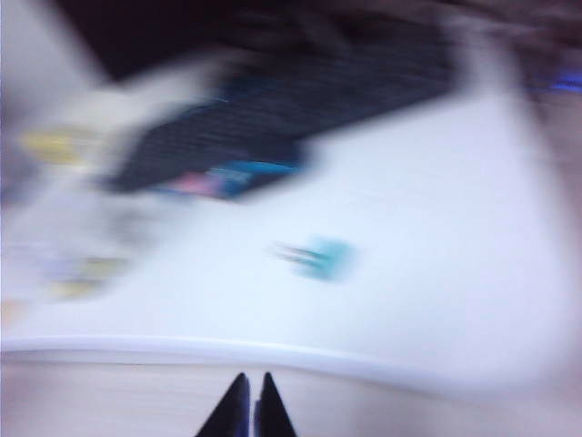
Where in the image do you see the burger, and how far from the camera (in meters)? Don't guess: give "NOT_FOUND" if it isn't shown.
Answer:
NOT_FOUND
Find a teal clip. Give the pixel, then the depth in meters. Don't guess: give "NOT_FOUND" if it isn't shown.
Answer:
(320, 259), 0.264 meters
